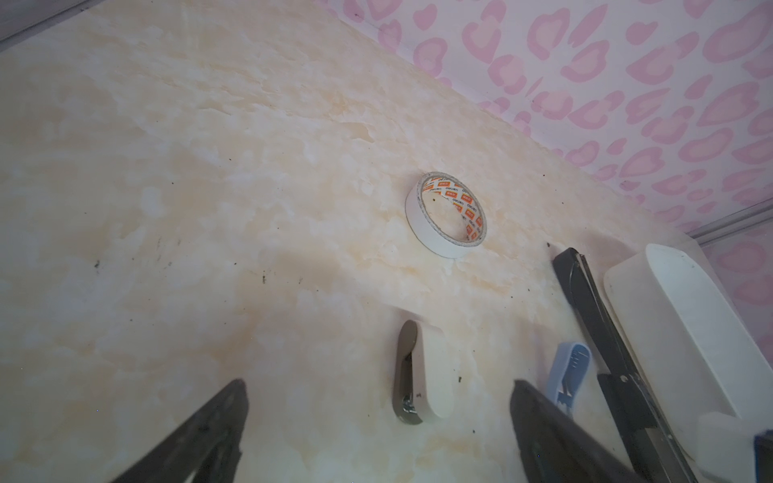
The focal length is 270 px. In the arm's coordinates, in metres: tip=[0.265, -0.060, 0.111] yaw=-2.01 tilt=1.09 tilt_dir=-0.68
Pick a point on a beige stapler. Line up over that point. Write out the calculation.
Beige stapler: pixel (418, 376)
Spot straight below the gripper: (306, 411)
Gap right in the picture ≈ 0.067 m
Gap up in the picture ≈ 0.018 m
Picture right, in the arm's axes = (cos(yaw), sin(yaw)) = (cos(-2.01), sin(-2.01)) = (-0.425, -0.905)
Picture up, in the arm's axes = (-sin(yaw), cos(yaw)) = (0.905, -0.425)
Move = gap right × picture right + gap up × picture up = 0.067 × (-0.425, -0.905) + 0.018 × (0.905, -0.425) = (-0.012, -0.068) m
Target = tip + move = (0.265, -0.060) + (-0.012, -0.068) = (0.253, -0.128) m
Length of the move = √((-0.012)² + (-0.068)²) = 0.069 m
Lined up before the move (within 0.02 m)? 0.069 ≥ 0.02, so no
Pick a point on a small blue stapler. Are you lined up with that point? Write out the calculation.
Small blue stapler: pixel (571, 372)
Spot straight below the gripper: (306, 411)
Gap right in the picture ≈ 0.242 m
Gap up in the picture ≈ 0.029 m
Picture right, in the arm's axes = (cos(yaw), sin(yaw)) = (cos(-2.01), sin(-2.01)) = (-0.425, -0.905)
Picture up, in the arm's axes = (-sin(yaw), cos(yaw)) = (0.905, -0.425)
Move = gap right × picture right + gap up × picture up = 0.242 × (-0.425, -0.905) + 0.029 × (0.905, -0.425) = (-0.077, -0.231) m
Target = tip + move = (0.265, -0.060) + (-0.077, -0.231) = (0.188, -0.291) m
Length of the move = √((-0.077)² + (-0.231)²) = 0.243 m
Lined up (within 0.02 m)? 0.243 ≥ 0.02, so no
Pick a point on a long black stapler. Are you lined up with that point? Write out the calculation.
Long black stapler: pixel (594, 318)
Spot straight below the gripper: (306, 411)
Gap right in the picture ≈ 0.314 m
Gap up in the picture ≈ 0.086 m
Picture right, in the arm's axes = (cos(yaw), sin(yaw)) = (cos(-2.01), sin(-2.01)) = (-0.425, -0.905)
Picture up, in the arm's axes = (-sin(yaw), cos(yaw)) = (0.905, -0.425)
Move = gap right × picture right + gap up × picture up = 0.314 × (-0.425, -0.905) + 0.086 × (0.905, -0.425) = (-0.056, -0.321) m
Target = tip + move = (0.265, -0.060) + (-0.056, -0.321) = (0.209, -0.381) m
Length of the move = √((-0.056)² + (-0.321)²) = 0.326 m
Lined up (within 0.02 m)? 0.326 ≥ 0.02, so no
